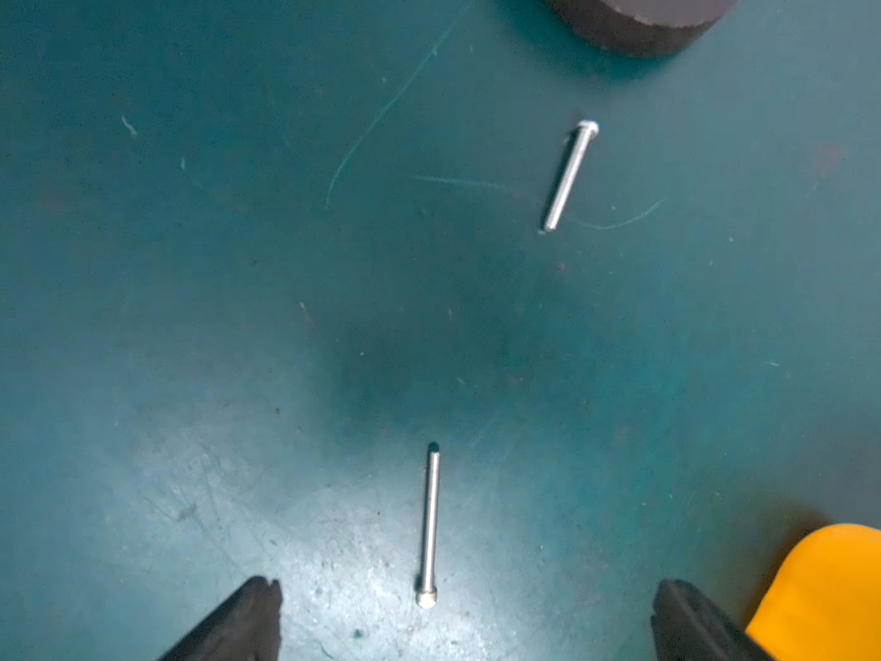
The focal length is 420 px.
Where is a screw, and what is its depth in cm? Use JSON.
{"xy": [585, 129], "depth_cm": 17.1}
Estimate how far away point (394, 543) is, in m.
0.161
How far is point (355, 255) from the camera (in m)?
0.154
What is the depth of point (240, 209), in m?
0.145
